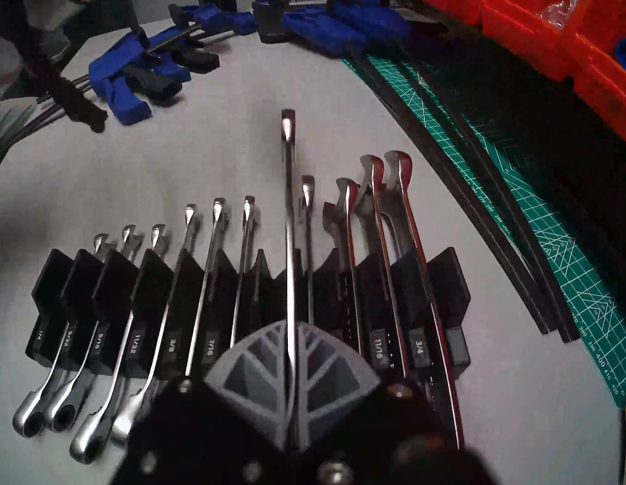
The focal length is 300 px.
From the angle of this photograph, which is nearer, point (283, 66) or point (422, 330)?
point (422, 330)

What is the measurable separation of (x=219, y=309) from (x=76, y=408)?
89mm

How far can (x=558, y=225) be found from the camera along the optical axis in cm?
20.5

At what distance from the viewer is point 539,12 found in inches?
7.78

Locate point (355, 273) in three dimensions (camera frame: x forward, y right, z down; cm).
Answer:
(15.1, 2.1, 1.5)

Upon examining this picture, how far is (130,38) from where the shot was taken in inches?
12.12

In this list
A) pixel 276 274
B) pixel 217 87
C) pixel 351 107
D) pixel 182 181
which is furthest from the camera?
pixel 217 87

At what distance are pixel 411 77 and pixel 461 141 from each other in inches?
4.91

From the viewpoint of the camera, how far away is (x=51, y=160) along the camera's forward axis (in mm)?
243

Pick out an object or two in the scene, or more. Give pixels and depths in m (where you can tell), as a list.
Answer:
- black case (453, 282): 0.139 m
- slim chrome wrench (288, 214)

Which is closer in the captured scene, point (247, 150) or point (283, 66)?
point (247, 150)

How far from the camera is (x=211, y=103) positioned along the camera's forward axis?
294 mm

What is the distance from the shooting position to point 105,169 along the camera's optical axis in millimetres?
232

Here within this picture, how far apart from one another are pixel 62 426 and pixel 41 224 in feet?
0.523

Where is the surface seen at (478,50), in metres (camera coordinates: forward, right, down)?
(0.391, 0.238, -0.272)

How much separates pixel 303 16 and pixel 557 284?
16.20 inches

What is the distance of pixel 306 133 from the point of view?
26.3 cm

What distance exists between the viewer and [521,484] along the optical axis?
11.3cm
